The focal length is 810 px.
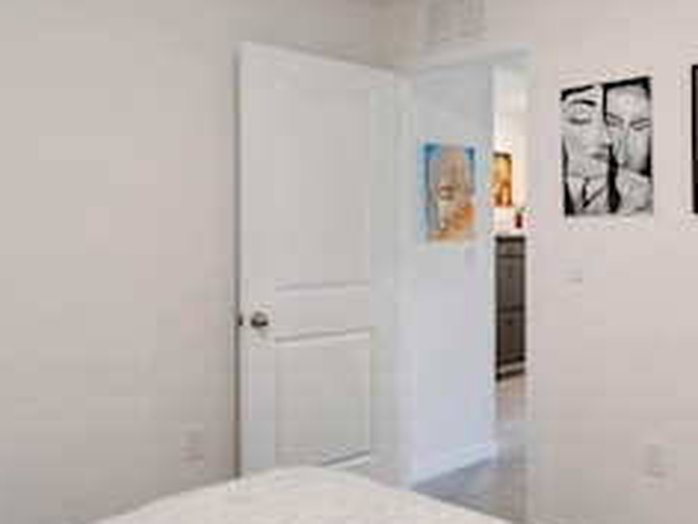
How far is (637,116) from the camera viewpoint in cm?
282

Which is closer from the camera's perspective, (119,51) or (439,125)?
(119,51)

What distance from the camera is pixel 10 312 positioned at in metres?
2.87

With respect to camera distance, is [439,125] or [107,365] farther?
[439,125]

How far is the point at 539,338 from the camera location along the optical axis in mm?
3194

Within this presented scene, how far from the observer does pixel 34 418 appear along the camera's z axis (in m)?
2.92

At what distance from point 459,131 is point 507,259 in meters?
3.00

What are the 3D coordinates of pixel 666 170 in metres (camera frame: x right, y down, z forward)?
(1.16, -0.33, 2.75)

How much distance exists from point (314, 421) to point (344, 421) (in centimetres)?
16

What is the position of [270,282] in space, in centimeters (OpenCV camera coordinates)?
(-28, 8, 336)

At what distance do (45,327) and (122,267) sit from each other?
32 cm

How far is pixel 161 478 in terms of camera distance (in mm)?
3178

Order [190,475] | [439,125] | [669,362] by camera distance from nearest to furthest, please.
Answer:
[669,362]
[190,475]
[439,125]

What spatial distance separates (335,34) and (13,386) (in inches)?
76.3

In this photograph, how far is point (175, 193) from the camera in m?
3.23

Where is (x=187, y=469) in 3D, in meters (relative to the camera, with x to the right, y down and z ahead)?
(-0.57, 0.78, 3.24)

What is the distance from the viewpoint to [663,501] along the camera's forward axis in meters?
2.78

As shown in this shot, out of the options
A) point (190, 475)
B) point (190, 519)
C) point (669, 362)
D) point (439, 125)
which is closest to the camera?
point (190, 519)

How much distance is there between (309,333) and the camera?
11.3ft

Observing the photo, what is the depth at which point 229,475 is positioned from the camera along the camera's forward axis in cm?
335

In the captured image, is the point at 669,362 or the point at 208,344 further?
the point at 208,344

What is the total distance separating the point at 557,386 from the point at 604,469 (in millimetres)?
368

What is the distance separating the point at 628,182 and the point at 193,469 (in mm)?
1973
